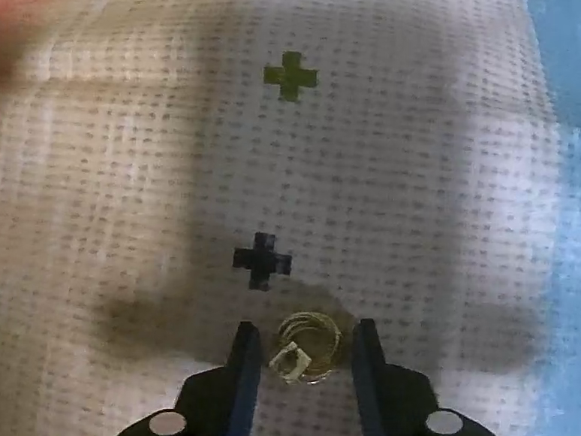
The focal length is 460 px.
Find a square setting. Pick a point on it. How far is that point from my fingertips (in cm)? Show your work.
Where the fingertips would meet: at (316, 355), depth ≈ 12.9 cm
Square setting: at (306, 349), depth ≈ 12.0 cm
Ahead = object depth − fingertip depth = 12.0 − 12.9 = -0.9 cm
Right of the fingertips ≈ -0.3 cm
Down from the fingertips ≈ -0.4 cm
Distance = √(ahead² + right² + down²) = √((-0.9)² + (-0.3)² + (-0.4)²) = 1.0 cm
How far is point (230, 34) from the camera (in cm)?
14.2
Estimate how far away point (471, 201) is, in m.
0.127
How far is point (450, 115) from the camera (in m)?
0.133
